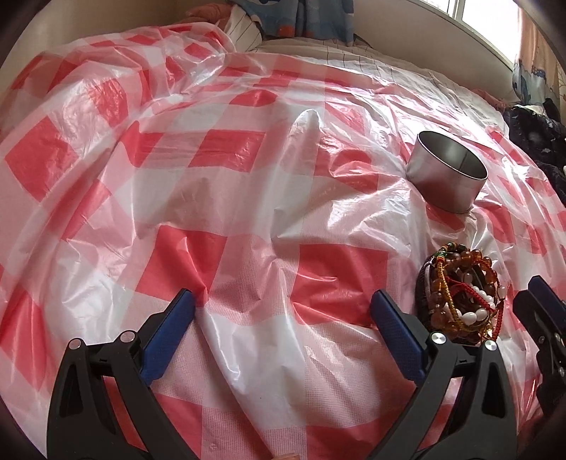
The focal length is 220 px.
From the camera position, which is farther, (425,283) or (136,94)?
(136,94)

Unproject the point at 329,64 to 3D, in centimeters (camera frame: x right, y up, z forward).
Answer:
(14.7, 50.8, 51.3)

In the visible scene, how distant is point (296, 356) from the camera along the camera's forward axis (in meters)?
0.09

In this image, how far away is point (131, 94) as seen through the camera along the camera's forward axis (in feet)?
0.60

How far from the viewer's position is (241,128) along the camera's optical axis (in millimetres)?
195

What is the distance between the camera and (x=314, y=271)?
0.405ft

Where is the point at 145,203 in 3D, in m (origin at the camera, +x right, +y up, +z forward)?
(-0.107, 0.022, 0.148)

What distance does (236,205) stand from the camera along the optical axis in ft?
0.48

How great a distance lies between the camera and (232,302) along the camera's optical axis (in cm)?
10.8

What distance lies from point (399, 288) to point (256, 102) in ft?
0.79

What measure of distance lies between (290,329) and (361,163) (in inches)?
5.91

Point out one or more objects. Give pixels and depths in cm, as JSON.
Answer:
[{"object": "open round metal tin", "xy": [446, 180], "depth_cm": 16.5}, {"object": "checked plastic sheet", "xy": [248, 212], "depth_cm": 14.4}]

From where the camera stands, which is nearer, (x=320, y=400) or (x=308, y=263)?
(x=320, y=400)

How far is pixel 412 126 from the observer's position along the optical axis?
283mm

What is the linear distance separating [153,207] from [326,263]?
0.434 feet

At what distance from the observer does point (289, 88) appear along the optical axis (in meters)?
0.28

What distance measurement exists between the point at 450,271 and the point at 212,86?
0.44 metres

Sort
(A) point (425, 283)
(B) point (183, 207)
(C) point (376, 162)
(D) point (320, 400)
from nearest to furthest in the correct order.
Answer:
(D) point (320, 400) → (A) point (425, 283) → (B) point (183, 207) → (C) point (376, 162)
